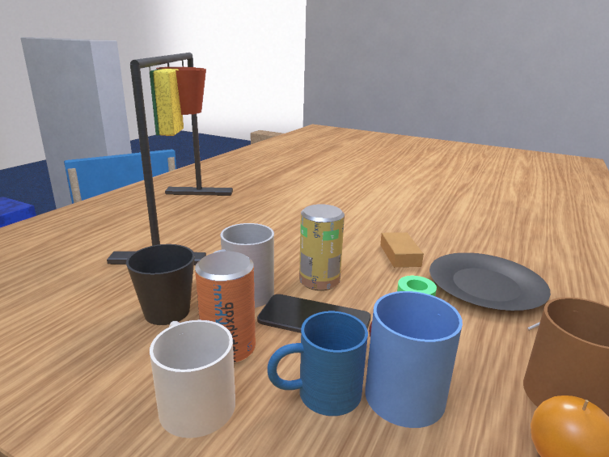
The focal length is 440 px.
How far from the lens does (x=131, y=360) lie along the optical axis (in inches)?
20.70

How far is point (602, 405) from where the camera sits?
0.434 meters

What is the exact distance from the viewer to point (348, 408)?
1.500ft

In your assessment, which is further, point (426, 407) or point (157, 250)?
point (157, 250)

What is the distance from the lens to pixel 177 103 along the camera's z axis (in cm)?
74.6

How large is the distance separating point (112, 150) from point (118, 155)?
736 millimetres

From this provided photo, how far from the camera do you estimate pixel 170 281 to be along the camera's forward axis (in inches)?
21.93

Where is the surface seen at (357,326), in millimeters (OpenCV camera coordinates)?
(57, 106, 474)

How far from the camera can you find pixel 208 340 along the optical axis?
0.473 metres

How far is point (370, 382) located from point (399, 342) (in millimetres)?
80

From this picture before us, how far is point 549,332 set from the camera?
0.448 metres

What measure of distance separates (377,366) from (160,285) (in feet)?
0.943

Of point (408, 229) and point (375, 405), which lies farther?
point (408, 229)

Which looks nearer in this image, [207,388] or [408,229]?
[207,388]

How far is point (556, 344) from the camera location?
1.446ft

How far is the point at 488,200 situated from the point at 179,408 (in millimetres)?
928

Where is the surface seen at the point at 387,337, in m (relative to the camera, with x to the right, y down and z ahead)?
(0.080, 0.105, 0.419)
